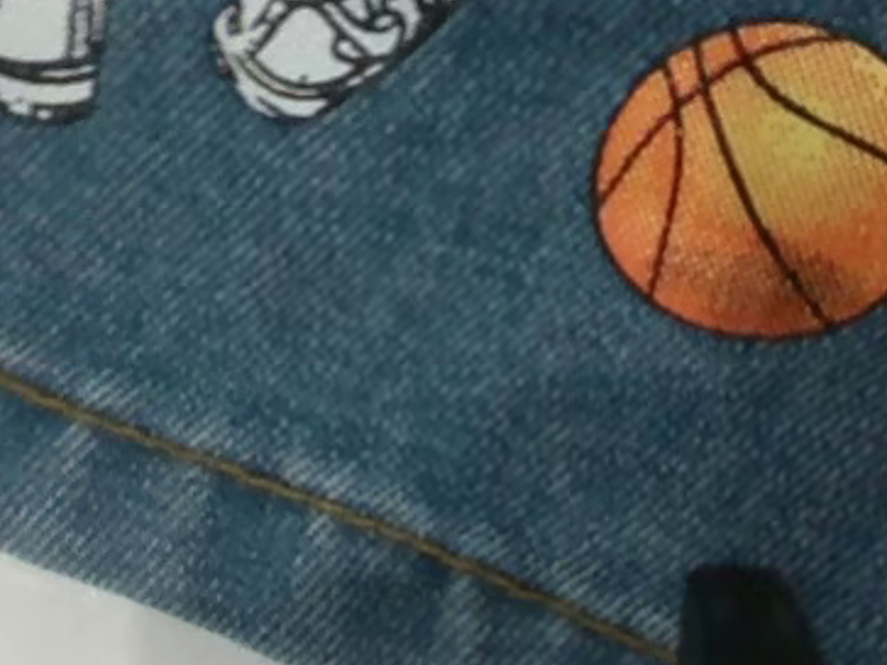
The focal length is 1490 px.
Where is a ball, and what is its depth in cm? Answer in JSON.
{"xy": [768, 165], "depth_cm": 12.8}
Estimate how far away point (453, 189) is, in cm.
13.2
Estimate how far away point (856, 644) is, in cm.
13.7
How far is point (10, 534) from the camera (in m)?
0.143
